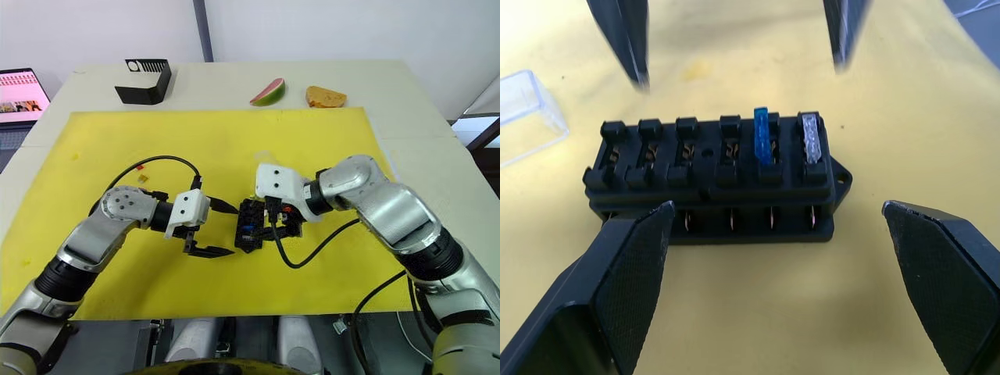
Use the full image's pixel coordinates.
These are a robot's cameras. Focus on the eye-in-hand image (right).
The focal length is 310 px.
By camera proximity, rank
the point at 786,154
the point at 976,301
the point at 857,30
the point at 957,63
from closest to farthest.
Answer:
the point at 976,301
the point at 857,30
the point at 786,154
the point at 957,63

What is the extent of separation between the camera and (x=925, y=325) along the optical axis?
78 millimetres

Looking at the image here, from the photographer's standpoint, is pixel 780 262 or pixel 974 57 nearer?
pixel 780 262

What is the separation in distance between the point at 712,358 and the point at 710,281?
0.080 feet

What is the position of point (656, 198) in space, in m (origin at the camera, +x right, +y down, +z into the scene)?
(-0.032, 0.003, 0.103)

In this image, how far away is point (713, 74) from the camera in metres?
0.173

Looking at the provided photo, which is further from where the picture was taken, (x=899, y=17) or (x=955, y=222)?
(x=899, y=17)

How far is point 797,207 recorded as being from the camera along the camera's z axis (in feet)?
0.352

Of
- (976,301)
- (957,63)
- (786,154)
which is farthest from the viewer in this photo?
(957,63)

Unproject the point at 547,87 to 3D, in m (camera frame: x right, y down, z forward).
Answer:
(-0.120, -0.060, 0.178)

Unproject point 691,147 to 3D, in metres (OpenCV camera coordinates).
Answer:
(-0.022, -0.016, 0.115)

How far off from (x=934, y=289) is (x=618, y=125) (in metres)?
0.113

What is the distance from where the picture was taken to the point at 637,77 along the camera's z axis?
92mm

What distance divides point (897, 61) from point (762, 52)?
0.246 feet

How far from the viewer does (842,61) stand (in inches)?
3.41

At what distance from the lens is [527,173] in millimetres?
145

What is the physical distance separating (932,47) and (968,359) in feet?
0.550

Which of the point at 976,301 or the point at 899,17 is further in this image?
the point at 899,17

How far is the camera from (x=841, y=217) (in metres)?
0.118

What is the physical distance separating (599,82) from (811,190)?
146 millimetres

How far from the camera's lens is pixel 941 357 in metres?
0.071

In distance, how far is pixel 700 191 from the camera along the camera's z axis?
102 mm
